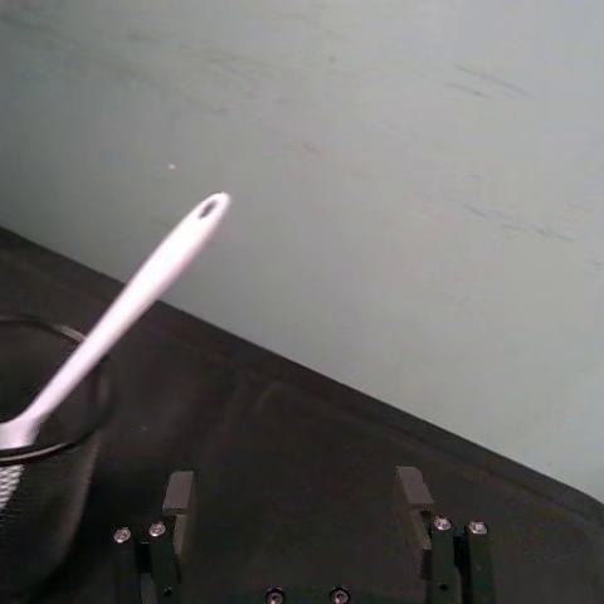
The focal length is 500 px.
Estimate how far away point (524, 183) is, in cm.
61.2
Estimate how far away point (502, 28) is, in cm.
55.8
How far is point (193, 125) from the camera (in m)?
0.708
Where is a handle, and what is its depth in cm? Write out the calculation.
Position in the image: (170, 258)
Opposite edges: (28, 420), (227, 194)
Apparent span = √((227 - 28)² + (420 - 194)²) = 301 px
Real span ≈ 13.1 cm
Distance = focal length × real span / apparent span = 500 × 13.1 / 301 = 21.8 cm
